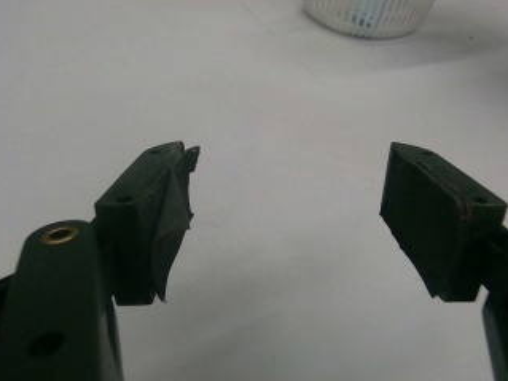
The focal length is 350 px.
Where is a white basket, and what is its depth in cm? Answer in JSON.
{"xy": [363, 18], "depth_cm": 29.9}
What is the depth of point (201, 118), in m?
0.21
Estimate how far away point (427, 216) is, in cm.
8.7
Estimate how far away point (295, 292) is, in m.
0.15
